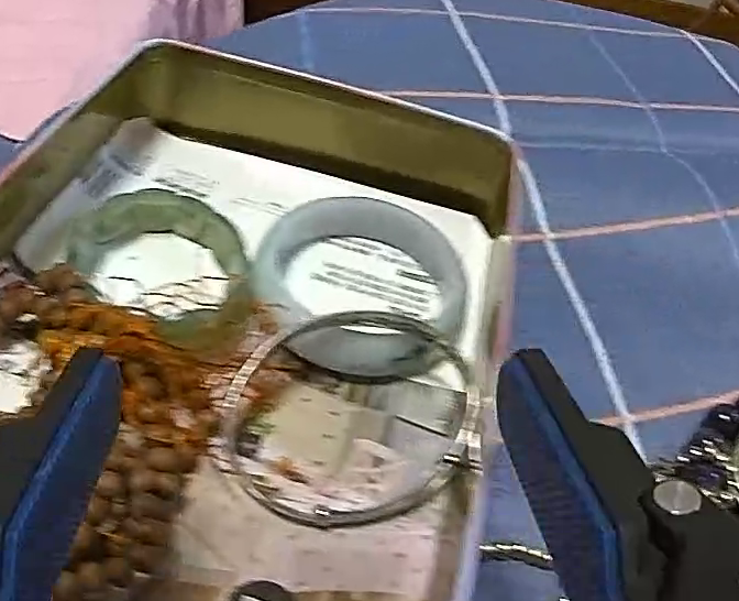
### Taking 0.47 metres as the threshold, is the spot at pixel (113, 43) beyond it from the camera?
Yes.

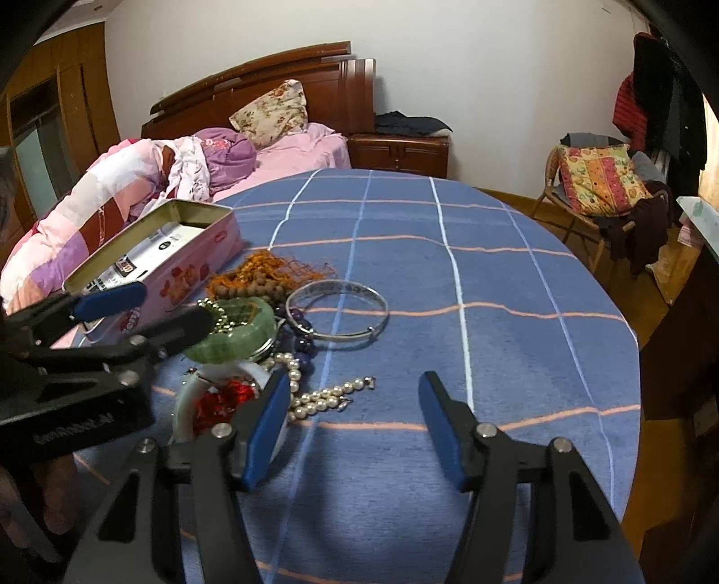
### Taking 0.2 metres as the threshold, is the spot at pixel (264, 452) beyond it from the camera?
No.

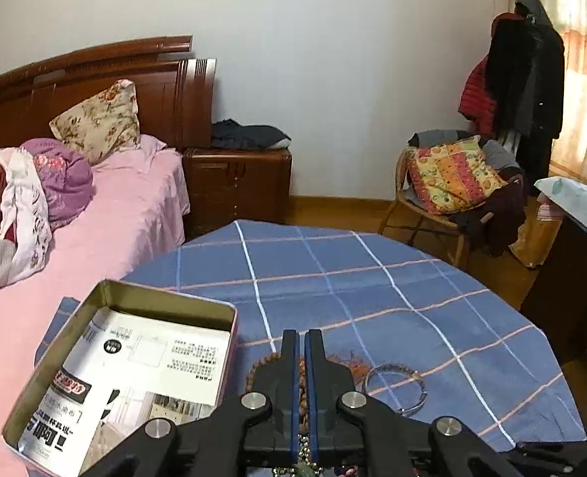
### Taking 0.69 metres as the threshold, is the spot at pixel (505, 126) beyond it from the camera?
Yes.

